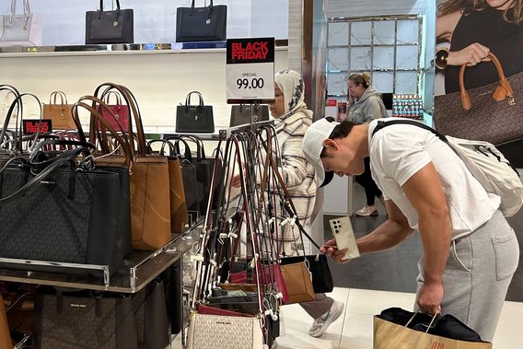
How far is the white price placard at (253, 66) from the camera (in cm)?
270.1
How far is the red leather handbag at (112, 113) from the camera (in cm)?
418.8
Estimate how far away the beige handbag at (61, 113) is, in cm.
497.3
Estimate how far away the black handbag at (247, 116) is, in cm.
394.1
